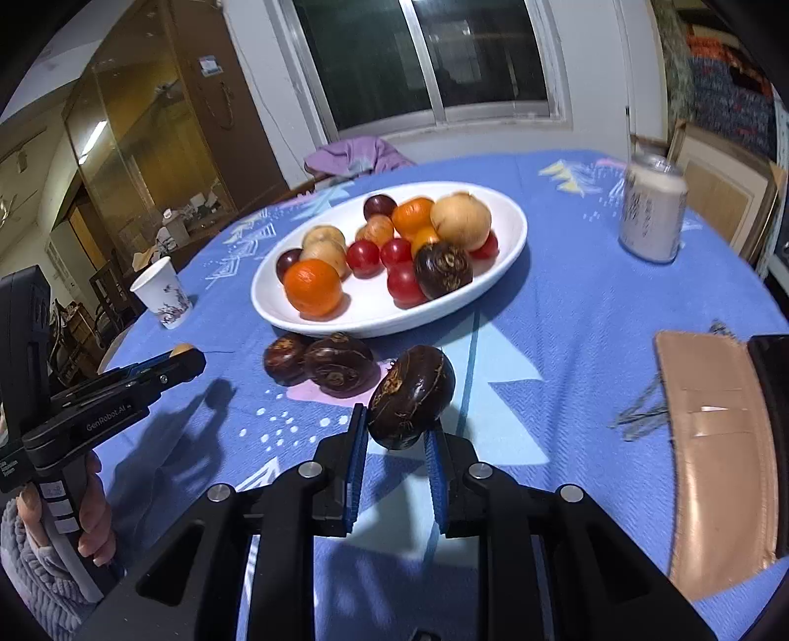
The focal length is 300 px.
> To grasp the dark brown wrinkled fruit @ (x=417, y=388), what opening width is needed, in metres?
0.025 metres
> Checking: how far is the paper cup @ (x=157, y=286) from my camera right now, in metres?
0.296 metres
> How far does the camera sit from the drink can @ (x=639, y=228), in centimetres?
18.8 centimetres
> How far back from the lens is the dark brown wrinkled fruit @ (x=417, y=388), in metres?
0.105 metres
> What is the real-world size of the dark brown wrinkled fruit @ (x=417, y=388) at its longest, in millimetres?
42 millimetres
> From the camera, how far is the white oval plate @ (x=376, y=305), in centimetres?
23.4 centimetres
